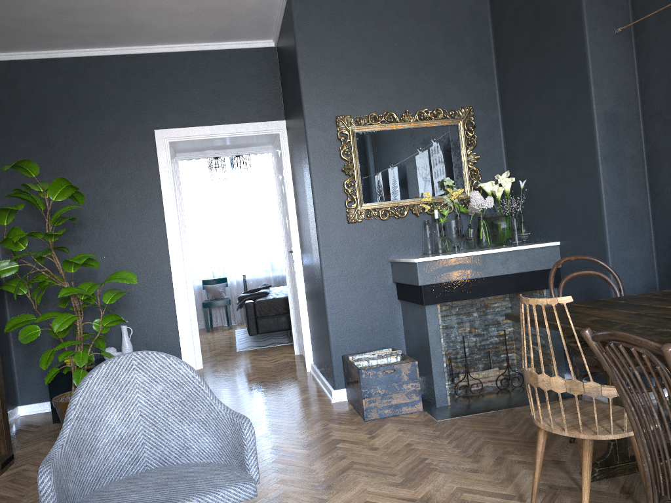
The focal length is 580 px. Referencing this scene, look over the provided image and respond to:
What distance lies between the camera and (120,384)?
2.03 metres

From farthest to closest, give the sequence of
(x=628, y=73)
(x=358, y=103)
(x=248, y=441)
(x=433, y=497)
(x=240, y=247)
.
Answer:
(x=240, y=247)
(x=358, y=103)
(x=628, y=73)
(x=433, y=497)
(x=248, y=441)

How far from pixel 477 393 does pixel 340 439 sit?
1.11m

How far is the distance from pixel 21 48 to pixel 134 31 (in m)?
0.96

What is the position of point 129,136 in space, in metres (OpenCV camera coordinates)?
(-1.77, -1.07, 5.00)

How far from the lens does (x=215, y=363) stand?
621cm

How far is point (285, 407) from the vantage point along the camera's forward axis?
164 inches

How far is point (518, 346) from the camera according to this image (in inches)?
170

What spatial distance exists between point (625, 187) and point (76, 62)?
4354 mm

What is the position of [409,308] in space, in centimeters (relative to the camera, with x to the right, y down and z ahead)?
(52, 34, 407)

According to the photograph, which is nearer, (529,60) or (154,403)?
(154,403)

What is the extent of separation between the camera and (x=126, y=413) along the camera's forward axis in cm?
202

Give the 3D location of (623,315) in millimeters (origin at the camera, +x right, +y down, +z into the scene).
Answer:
(1092, 207, 2203)

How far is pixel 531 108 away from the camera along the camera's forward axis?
396 cm

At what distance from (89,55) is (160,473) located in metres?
4.14

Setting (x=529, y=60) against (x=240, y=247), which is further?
(x=240, y=247)

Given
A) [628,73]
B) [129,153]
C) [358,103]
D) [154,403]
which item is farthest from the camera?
[129,153]

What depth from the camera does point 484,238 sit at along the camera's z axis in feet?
13.2

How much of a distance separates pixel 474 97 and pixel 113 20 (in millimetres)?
2790

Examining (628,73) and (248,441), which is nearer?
(248,441)

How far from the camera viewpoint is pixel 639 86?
3.36 metres

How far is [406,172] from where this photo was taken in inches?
167

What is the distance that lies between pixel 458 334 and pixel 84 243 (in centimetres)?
318
